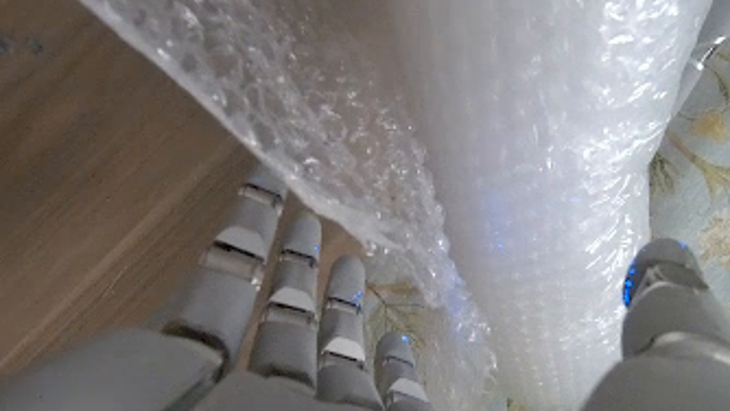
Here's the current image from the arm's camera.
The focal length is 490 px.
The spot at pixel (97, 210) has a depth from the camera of 30.2 centimeters.
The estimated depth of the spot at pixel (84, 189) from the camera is 28.7 centimeters.
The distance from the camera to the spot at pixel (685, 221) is 56.7 centimeters.
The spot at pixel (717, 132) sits 58.4 centimeters from the camera.
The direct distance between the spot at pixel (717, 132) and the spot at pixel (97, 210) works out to 65.8 centimeters.
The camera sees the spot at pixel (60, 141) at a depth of 26.4 centimeters.
